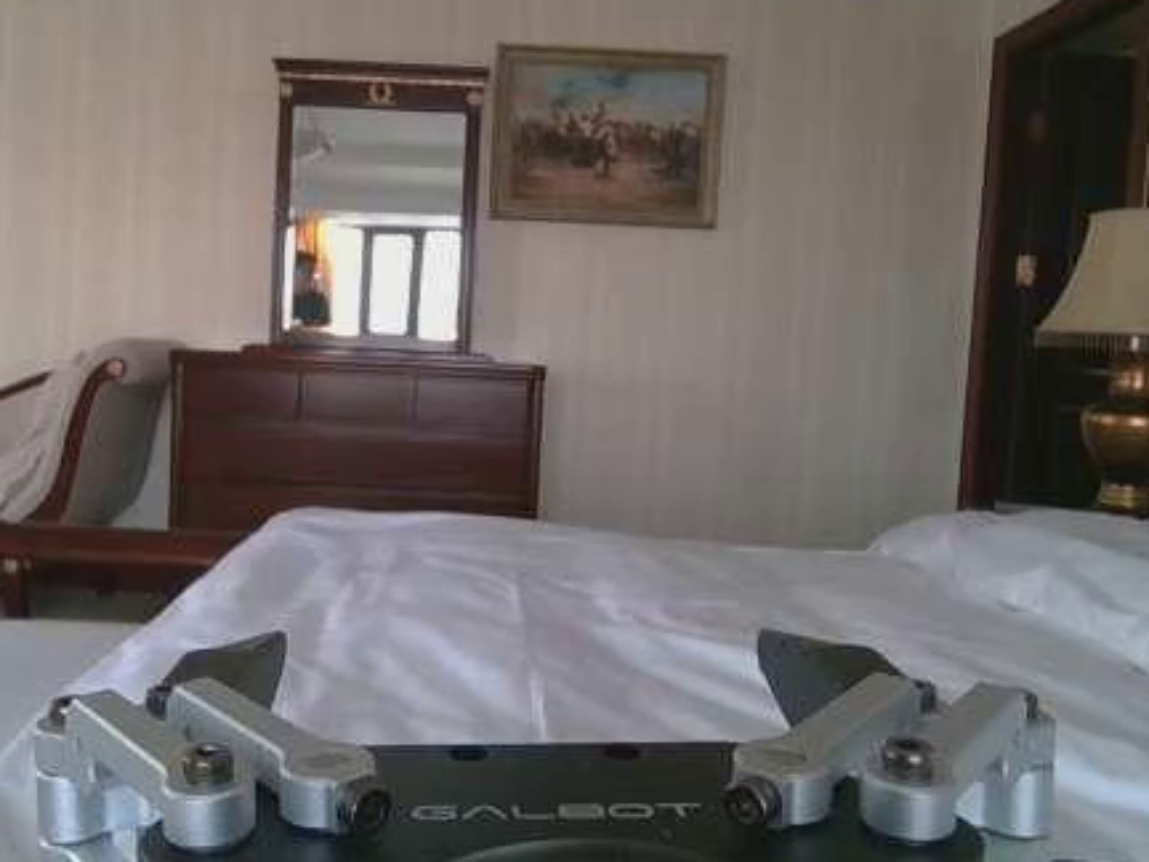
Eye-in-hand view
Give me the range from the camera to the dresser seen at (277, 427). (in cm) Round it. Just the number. 325
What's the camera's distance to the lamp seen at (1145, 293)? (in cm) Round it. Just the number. 235
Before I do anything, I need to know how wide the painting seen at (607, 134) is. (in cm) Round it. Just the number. 79
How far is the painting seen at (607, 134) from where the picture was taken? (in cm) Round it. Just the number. 367
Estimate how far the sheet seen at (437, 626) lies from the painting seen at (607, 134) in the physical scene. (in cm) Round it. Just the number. 290
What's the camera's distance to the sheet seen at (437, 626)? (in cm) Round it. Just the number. 109
